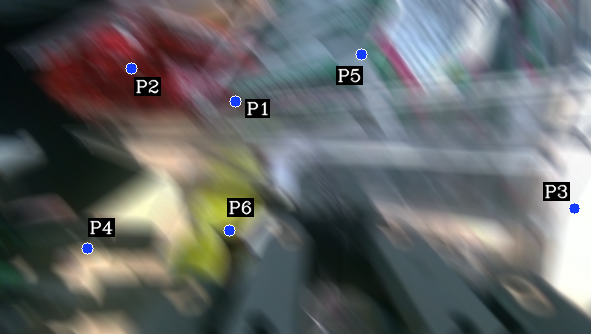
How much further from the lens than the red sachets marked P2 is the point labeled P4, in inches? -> 2.7 in
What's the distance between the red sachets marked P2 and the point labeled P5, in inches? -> 4.6 in
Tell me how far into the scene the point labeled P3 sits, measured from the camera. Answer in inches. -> 10.7 in
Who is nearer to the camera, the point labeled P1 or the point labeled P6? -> The point labeled P1
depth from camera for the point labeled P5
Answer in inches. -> 4.4 in
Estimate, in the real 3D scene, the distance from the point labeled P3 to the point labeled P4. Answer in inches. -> 16.1 in
